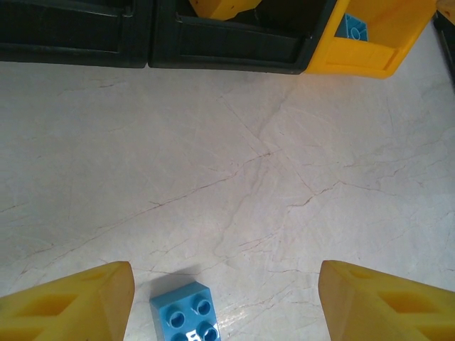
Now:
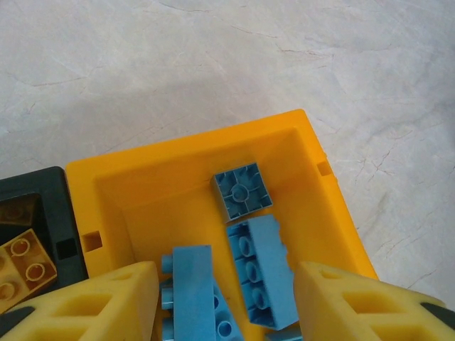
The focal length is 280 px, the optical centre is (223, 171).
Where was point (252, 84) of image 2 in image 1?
out of view
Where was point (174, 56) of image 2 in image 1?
out of view
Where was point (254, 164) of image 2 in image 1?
out of view
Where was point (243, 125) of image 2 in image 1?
out of view
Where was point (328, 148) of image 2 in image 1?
out of view
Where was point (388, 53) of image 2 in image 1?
out of view
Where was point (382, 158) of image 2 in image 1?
out of view
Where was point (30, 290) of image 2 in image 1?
out of view
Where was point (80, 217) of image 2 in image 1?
out of view
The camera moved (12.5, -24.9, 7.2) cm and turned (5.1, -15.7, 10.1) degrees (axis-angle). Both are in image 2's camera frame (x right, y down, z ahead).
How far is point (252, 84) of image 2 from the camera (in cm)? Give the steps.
In image 1: out of view, so can't triangulate
Depth ≈ 24.2 cm
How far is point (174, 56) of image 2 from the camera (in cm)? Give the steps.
In image 1: out of view, so can't triangulate
Depth ≈ 23.5 cm
